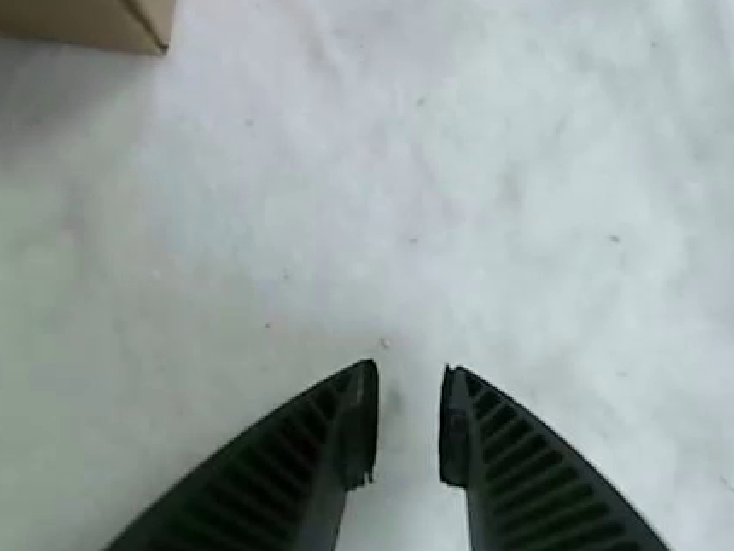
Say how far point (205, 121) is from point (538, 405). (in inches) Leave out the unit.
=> 4.2
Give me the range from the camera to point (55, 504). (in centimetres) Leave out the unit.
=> 17.8
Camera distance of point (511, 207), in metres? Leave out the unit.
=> 0.191
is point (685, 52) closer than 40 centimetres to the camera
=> Yep
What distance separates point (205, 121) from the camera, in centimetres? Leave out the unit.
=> 18.9
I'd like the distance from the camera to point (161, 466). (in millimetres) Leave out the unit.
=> 180
